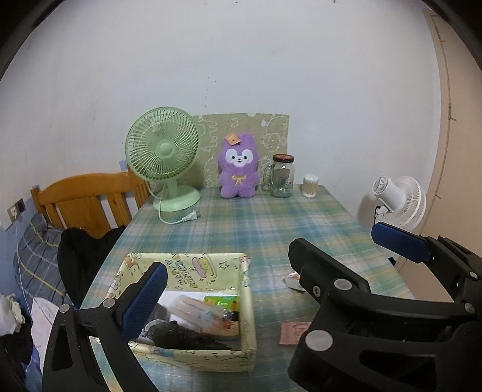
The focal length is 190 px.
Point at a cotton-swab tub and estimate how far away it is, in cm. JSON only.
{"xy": [310, 185], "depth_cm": 62.1}
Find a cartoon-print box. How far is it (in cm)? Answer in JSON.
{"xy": [193, 265], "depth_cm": 27.0}
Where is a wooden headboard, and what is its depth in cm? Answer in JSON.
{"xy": [87, 196], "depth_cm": 66.2}
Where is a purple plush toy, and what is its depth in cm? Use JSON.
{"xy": [238, 167], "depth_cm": 59.8}
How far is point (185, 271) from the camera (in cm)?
27.5
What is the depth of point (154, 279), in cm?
9.1
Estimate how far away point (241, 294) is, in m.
0.216
